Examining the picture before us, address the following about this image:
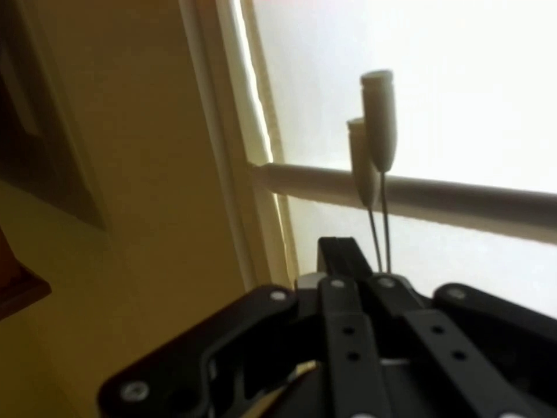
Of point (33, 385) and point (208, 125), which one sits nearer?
point (208, 125)

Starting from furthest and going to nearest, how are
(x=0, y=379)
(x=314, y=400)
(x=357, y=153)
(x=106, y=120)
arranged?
(x=0, y=379) → (x=106, y=120) → (x=357, y=153) → (x=314, y=400)

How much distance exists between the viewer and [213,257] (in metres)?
0.246

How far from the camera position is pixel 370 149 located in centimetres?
14.2

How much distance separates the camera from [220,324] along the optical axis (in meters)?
0.107

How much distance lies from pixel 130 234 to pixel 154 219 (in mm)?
52

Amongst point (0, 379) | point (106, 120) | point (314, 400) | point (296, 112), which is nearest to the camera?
point (314, 400)

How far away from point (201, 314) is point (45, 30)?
0.689 ft

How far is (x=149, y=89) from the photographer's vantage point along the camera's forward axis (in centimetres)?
21.8

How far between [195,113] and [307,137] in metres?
0.054

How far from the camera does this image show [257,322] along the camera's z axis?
10.7 centimetres

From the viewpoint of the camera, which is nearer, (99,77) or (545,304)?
(545,304)

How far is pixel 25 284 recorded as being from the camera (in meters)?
0.358

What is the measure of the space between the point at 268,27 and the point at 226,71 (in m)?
0.027

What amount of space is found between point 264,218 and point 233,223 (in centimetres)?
1.8

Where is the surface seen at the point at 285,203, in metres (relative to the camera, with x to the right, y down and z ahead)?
(0.003, -0.003, 0.213)

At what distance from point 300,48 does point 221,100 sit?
4.2 centimetres

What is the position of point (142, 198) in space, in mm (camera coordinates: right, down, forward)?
(-89, -7, 277)

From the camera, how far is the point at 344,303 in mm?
116

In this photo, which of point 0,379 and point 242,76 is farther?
point 0,379

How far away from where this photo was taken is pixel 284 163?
0.649 ft

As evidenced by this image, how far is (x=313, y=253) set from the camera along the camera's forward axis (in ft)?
0.716

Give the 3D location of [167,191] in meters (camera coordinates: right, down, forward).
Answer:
(-0.066, -0.011, 0.251)
